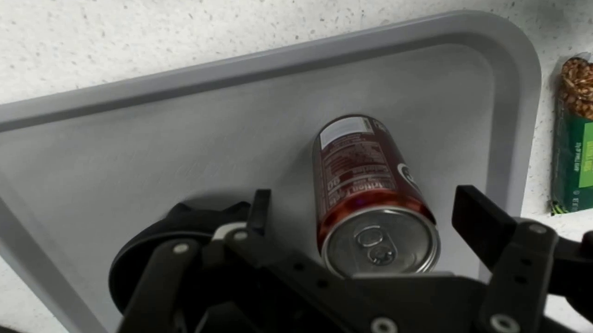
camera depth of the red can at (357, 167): 17 cm
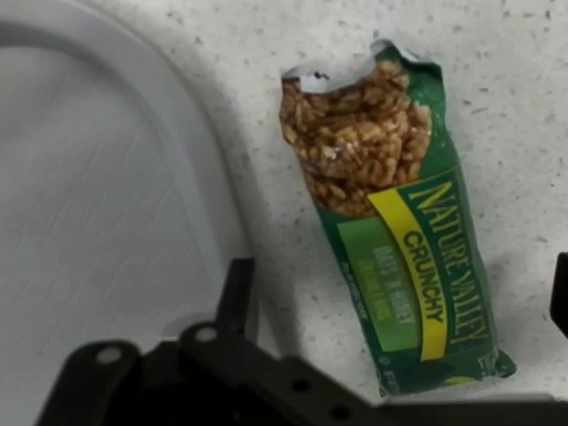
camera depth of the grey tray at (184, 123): 15 cm
